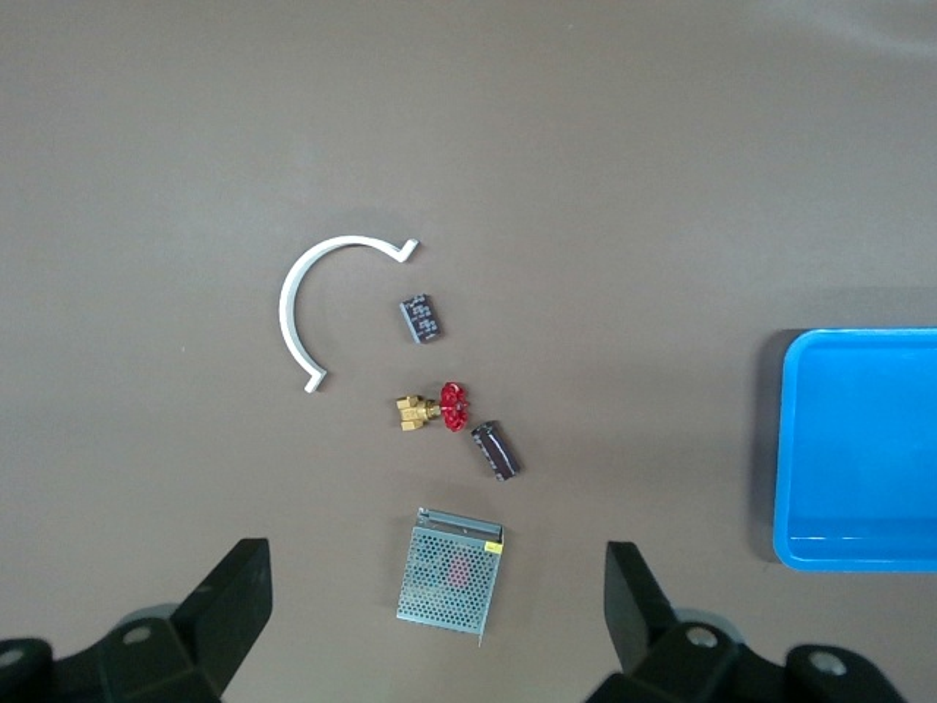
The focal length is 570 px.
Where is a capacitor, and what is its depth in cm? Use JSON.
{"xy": [498, 448], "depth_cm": 61.2}
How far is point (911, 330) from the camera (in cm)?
58.0
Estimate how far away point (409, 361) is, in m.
0.628
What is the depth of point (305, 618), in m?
0.667
